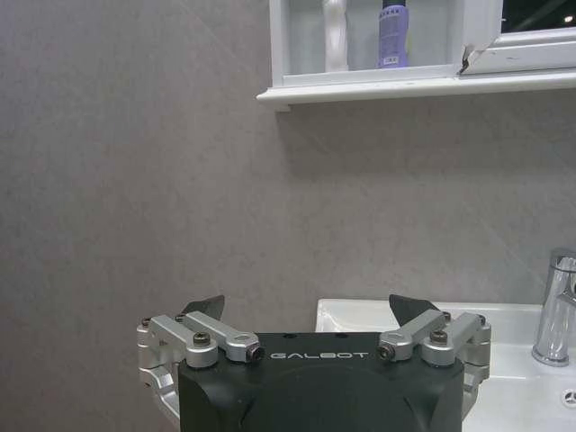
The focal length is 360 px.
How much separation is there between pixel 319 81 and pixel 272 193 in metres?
0.23

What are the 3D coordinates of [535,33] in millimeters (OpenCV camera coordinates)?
(328, -250, 468)

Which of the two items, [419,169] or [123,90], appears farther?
[123,90]

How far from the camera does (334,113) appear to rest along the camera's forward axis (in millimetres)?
636

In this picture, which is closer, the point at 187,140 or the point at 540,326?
the point at 540,326

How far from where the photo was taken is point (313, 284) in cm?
70.4

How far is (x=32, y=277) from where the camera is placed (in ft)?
2.67

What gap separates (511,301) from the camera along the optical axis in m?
0.65

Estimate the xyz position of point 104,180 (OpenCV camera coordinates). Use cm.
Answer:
(-39.3, -8.5, 73.7)

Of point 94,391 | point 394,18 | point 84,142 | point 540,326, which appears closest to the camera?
point 394,18

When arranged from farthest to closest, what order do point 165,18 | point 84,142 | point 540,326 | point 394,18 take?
point 84,142 > point 165,18 > point 540,326 > point 394,18

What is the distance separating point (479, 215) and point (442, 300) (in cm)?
17.2

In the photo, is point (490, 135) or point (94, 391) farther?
point (94, 391)

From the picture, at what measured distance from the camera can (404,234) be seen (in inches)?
25.78

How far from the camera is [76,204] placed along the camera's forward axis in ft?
2.49

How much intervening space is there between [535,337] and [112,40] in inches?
37.94

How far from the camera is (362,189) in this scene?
0.65 m

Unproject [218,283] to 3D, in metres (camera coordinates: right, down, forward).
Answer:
(-0.152, 0.131, 0.738)

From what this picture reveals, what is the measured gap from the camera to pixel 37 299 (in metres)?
0.82

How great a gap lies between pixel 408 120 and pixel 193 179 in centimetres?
42.2

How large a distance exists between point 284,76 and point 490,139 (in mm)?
364

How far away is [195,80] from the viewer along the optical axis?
2.190ft

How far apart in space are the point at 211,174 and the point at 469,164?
1.566ft
